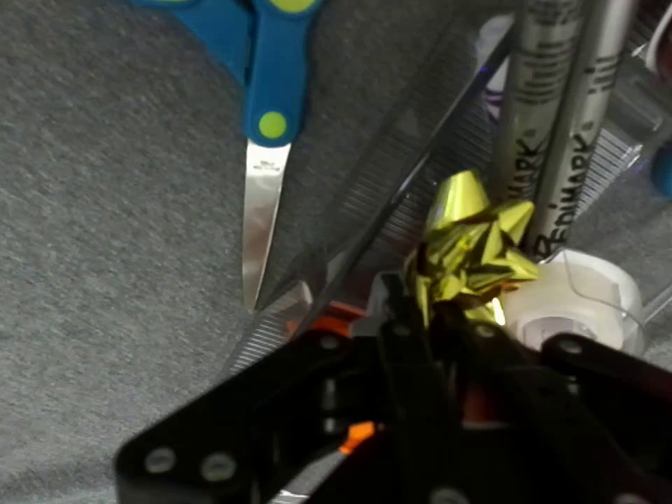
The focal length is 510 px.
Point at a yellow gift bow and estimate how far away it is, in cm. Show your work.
Pixel: (466, 264)
Edge pixels: (423, 236), (524, 281)
Apparent size = √((524 - 423)² + (281 - 236)²) = 111 px
Physical size ≈ 3.3 cm
Depth = focal length × physical size / apparent size = 510 × 3.3 / 111 = 15.2 cm
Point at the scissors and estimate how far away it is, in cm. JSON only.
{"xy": [255, 39], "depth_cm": 17.3}
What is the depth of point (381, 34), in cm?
18.7
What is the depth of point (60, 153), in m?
0.19
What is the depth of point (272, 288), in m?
0.25
